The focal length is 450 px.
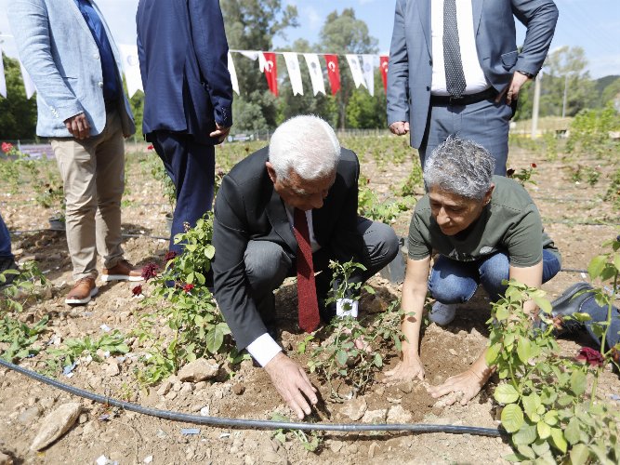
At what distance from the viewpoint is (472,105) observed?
2571mm

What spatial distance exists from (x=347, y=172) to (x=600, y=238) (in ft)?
9.04

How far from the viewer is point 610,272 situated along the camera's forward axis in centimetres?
133

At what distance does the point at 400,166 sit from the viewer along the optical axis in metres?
8.47

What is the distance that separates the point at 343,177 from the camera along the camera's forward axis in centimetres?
207

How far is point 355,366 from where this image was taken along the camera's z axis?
2.04 metres

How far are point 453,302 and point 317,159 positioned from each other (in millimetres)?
1126

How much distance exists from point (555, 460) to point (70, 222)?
2.72 metres

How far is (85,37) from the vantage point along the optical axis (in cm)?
264

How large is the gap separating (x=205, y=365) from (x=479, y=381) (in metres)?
1.19

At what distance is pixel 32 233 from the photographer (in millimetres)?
4293

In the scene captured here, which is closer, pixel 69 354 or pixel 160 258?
pixel 69 354

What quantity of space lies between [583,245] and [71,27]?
12.8ft

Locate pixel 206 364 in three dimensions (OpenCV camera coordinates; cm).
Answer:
(-47, 60, 206)

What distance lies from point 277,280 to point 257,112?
1073 inches

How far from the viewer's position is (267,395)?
6.48ft

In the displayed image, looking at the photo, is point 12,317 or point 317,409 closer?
point 317,409

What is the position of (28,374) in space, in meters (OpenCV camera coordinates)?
(-1.31, 0.66, 2.08)

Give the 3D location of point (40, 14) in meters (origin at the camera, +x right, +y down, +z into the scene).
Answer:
(-1.49, -1.20, 2.47)

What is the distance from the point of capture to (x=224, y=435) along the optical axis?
1.79m

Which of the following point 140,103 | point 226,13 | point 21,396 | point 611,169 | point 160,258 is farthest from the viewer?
point 140,103

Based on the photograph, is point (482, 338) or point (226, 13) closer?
point (482, 338)

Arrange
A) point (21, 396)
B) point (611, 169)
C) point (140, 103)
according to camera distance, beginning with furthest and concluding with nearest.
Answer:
point (140, 103), point (611, 169), point (21, 396)
